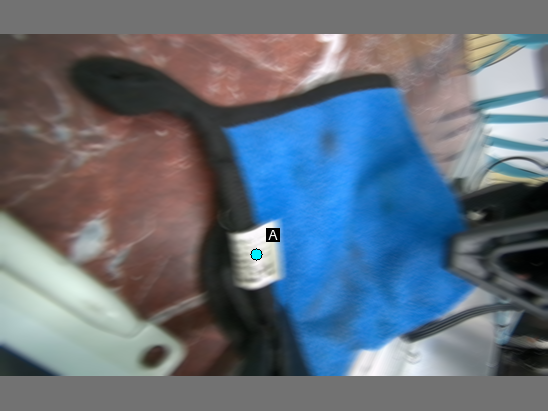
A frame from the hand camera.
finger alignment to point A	0.7 centimetres left, then 3.8 centimetres up
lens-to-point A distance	7.4 centimetres
